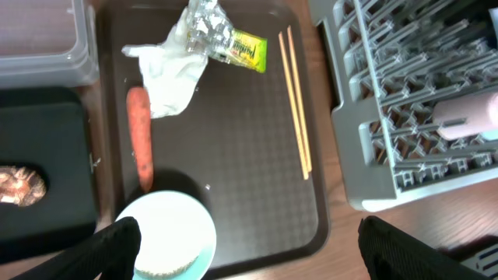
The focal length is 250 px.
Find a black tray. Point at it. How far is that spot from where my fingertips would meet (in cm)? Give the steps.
Where the fingertips would meet: pixel (248, 229), depth: about 9.5 cm
Black tray: pixel (43, 143), depth: about 30.9 cm
Forward = object depth - fingertip depth = 30.9 - 9.5 = 21.4 cm
Right of the fingertips: about -25.5 cm
Down from the fingertips: about -3.0 cm
Total distance = sqrt(forward^2 + right^2 + down^2) = sqrt(21.4^2 + (-25.5)^2 + (-3.0)^2) = 33.4 cm
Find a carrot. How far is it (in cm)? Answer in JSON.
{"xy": [137, 98], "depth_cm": 32.1}
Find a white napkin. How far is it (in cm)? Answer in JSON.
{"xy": [172, 66], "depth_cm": 34.7}
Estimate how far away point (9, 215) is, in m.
0.291
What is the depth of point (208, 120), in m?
0.368
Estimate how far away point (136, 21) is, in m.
0.357
